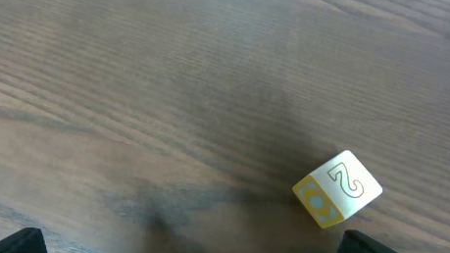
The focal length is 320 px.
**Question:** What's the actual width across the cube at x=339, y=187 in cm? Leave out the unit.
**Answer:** 3.9

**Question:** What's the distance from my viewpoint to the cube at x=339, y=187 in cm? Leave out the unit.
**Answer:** 17.1

